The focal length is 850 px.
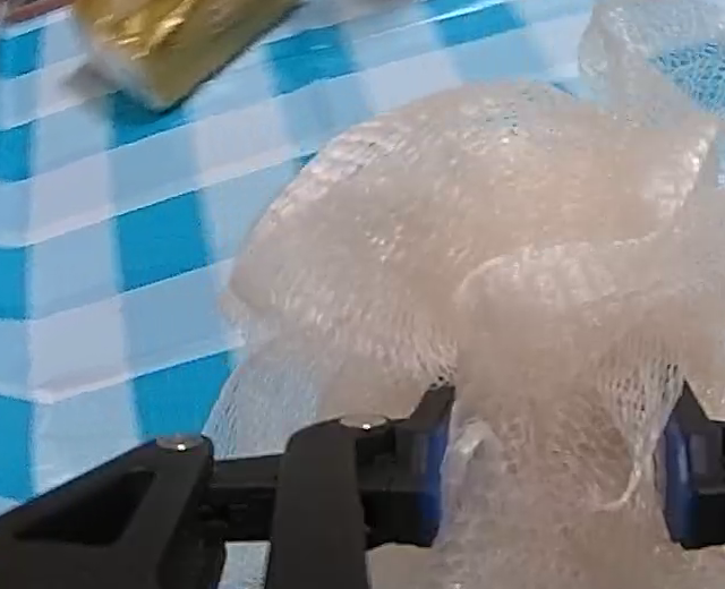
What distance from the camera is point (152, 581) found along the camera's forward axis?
7.3 cm

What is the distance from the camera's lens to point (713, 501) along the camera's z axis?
0.09m

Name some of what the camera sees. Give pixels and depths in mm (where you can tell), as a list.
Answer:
- bench [142,203]: 481 mm
- gold tissue pack [188,13]: 501 mm
- cream mesh bath pouf [538,239]

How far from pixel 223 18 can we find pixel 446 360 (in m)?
0.43

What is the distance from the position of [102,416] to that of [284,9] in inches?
11.93

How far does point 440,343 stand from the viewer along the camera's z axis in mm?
142

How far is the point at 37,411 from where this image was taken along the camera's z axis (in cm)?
40.8

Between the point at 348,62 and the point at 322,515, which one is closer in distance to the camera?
the point at 322,515

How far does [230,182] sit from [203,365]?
11.8cm

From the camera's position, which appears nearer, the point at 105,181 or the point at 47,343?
the point at 47,343

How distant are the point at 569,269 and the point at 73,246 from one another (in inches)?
15.39

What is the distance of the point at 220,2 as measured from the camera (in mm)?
511

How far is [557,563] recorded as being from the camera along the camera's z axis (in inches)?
4.83

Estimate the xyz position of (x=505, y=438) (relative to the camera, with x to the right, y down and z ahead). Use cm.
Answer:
(2.2, 2.3, 12.9)

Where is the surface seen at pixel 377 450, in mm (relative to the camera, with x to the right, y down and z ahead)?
(1, 19, 104)

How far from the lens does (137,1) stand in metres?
0.50

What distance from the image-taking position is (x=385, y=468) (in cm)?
10.2

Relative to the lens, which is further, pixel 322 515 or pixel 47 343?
pixel 47 343
